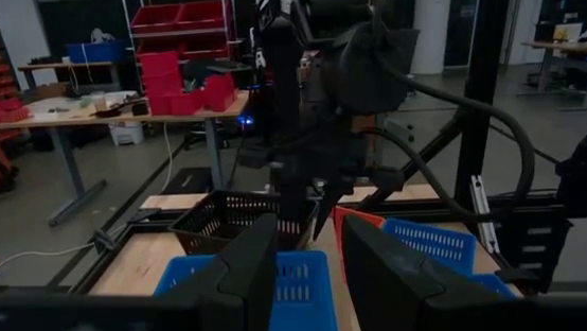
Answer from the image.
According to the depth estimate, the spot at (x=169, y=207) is 0.85 m from the camera.
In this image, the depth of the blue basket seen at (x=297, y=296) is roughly 0.34 m.
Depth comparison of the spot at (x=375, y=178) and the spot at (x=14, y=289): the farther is the spot at (x=14, y=289).
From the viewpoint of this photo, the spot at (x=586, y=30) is 4.52 m away.
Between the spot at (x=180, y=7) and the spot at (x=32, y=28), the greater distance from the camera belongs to the spot at (x=32, y=28).
